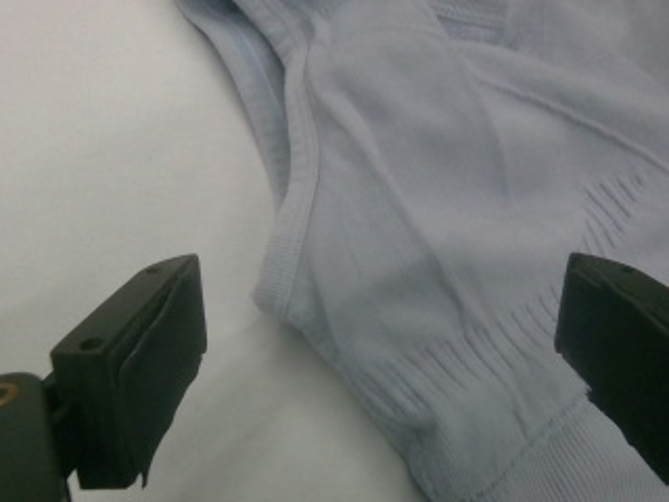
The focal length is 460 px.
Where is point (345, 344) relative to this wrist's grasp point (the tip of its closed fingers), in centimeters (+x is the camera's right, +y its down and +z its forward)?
(-0.6, 2.0, 2.2)

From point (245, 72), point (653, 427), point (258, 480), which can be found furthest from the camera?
point (245, 72)

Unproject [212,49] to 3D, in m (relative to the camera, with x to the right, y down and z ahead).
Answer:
(-0.055, -0.091, 0.204)

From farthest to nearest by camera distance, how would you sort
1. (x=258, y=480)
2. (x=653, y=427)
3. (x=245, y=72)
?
(x=245, y=72) → (x=258, y=480) → (x=653, y=427)

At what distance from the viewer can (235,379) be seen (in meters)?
0.140

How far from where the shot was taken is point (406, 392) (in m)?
0.136

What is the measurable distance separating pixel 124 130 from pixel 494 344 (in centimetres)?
15.6

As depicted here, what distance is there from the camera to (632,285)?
7.5cm

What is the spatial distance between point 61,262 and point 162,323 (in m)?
0.089

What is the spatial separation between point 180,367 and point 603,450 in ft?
0.400

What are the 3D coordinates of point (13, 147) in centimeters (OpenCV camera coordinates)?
(-11.5, -3.7, 16.2)

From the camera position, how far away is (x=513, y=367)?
14.3cm

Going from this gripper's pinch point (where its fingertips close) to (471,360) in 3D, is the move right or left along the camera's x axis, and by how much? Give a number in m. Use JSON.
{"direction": "right", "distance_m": 0.034}

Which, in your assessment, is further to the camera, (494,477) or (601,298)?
(494,477)

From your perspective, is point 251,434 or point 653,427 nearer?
point 653,427

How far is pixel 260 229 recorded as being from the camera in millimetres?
166

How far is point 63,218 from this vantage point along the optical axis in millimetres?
153

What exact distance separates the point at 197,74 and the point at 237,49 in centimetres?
2.0

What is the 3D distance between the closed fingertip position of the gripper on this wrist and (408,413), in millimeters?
46

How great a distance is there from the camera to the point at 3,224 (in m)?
0.148

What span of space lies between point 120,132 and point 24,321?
7.7 cm

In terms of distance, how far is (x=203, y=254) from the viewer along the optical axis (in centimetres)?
15.7

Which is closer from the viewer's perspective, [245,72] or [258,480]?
[258,480]

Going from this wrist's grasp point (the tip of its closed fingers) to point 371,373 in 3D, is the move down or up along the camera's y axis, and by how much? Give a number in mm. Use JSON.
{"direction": "down", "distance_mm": 29}

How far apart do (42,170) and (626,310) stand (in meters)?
0.178

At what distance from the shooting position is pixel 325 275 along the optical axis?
0.137 meters

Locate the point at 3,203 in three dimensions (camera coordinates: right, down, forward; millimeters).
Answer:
(-111, -16, 151)
